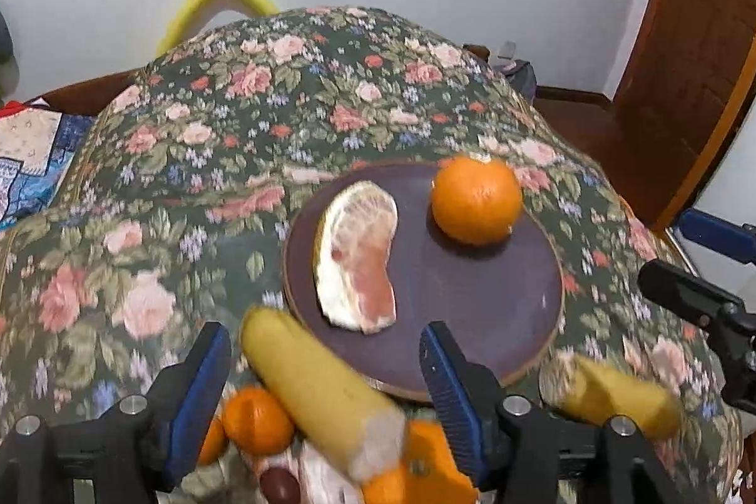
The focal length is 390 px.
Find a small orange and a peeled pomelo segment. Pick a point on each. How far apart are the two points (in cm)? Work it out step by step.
Small orange: pixel (477, 202), depth: about 24.0 cm
Peeled pomelo segment: pixel (358, 221), depth: about 26.0 cm
Difference in the image plane: about 7.8 cm
Depth difference = 26.0 - 24.0 = 2.0 cm
Distance = sqrt(difference in the image plane^2 + depth difference^2) = sqrt(7.8^2 + 2.0^2) = 8.1 cm
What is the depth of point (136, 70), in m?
0.721
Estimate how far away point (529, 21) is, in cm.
143.1
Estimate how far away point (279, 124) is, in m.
0.453
